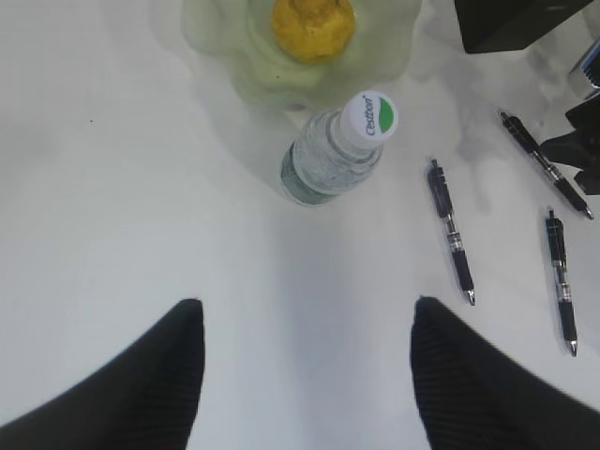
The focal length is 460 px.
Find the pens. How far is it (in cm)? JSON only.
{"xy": [450, 230], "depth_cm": 45.6}
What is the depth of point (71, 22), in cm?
41.2
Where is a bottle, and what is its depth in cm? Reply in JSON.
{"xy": [337, 155], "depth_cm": 29.6}
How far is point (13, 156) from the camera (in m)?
0.388
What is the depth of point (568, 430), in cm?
6.5
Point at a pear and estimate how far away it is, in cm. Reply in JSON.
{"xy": [312, 23], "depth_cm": 39.3}
